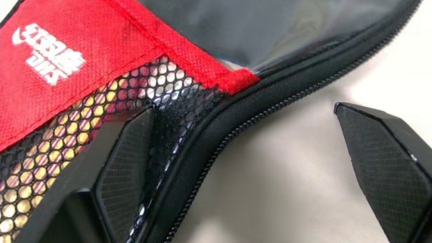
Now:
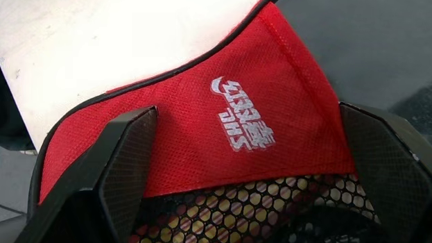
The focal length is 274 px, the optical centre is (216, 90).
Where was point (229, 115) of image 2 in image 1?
moved
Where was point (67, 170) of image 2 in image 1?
on the gripper
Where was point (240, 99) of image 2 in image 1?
moved
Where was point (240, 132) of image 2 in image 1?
moved
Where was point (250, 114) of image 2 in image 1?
moved
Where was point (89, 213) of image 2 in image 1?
on the gripper
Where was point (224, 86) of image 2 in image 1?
moved
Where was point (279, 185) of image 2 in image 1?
moved
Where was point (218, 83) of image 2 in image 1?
moved
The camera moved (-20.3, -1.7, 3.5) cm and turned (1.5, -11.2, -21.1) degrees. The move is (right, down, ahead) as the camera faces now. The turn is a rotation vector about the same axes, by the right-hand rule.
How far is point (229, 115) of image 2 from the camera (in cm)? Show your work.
In image 1: it moved, so can't triangulate
Estimated depth ≈ 10.2 cm
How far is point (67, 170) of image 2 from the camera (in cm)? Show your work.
In image 1: it moves with the camera, so can't triangulate
Estimated depth ≈ 6.5 cm
